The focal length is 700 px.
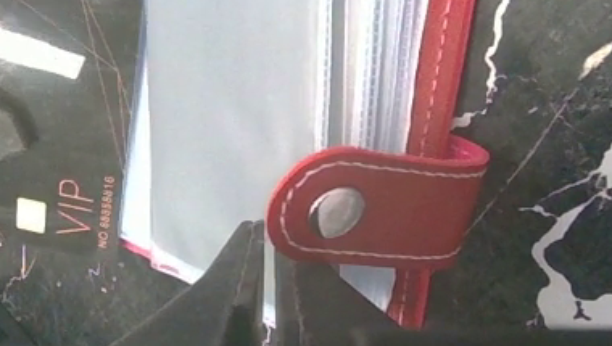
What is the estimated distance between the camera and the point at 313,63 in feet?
0.45

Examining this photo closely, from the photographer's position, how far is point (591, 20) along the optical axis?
11.8 cm

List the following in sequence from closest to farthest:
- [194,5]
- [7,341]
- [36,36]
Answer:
[194,5] < [36,36] < [7,341]

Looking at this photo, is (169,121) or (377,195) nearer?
(377,195)

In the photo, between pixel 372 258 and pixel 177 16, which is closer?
pixel 372 258

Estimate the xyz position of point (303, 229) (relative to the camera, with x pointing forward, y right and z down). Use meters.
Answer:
(0.123, -0.001, 0.010)

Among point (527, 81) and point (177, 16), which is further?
point (177, 16)

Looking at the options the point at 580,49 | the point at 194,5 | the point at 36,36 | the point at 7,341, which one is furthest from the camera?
the point at 7,341

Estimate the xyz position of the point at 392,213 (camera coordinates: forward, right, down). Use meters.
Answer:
(0.126, 0.015, 0.007)

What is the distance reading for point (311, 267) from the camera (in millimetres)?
114

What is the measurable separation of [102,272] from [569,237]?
0.518ft

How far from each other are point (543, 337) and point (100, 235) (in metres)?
0.19

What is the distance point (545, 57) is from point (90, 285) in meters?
0.17

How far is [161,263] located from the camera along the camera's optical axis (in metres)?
0.19

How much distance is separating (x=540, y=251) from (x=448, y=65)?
0.128ft

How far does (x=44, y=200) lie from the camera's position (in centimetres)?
20.1

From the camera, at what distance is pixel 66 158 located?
19.3 centimetres

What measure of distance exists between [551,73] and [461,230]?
0.109 ft

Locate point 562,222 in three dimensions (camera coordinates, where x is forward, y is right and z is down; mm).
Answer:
(130, 47, 9)

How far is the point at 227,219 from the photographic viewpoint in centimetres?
16.7

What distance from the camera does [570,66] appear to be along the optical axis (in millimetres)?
122

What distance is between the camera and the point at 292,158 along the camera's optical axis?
14.8 centimetres

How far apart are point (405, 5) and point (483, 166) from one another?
0.110ft
